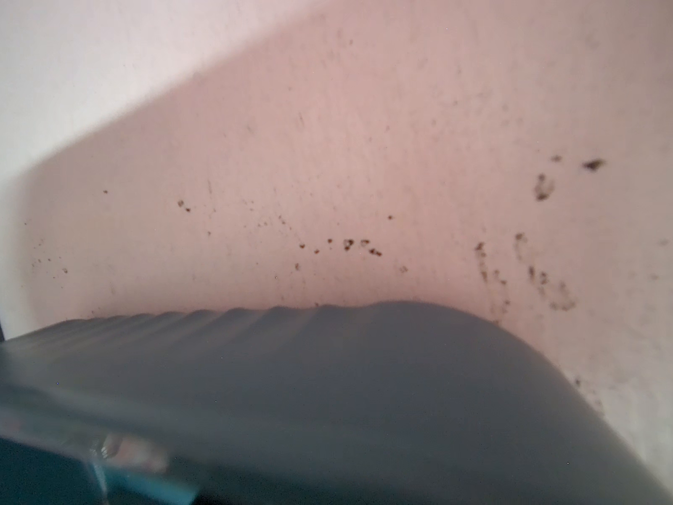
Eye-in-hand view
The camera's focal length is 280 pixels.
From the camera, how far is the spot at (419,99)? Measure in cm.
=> 7.6
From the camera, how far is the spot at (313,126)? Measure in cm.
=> 8.4
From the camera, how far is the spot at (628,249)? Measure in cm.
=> 7.2
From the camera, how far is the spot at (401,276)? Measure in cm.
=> 8.7
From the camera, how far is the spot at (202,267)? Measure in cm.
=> 10.6
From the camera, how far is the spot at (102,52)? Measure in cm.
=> 9.8
